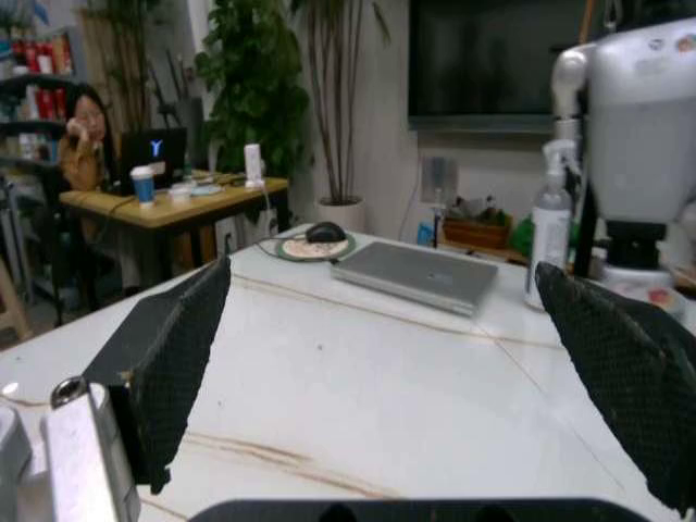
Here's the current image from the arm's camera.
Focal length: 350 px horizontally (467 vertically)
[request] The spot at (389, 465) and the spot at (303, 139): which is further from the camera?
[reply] spot at (303, 139)
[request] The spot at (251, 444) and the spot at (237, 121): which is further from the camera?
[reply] spot at (237, 121)
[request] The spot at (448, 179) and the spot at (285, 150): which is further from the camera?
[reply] spot at (285, 150)
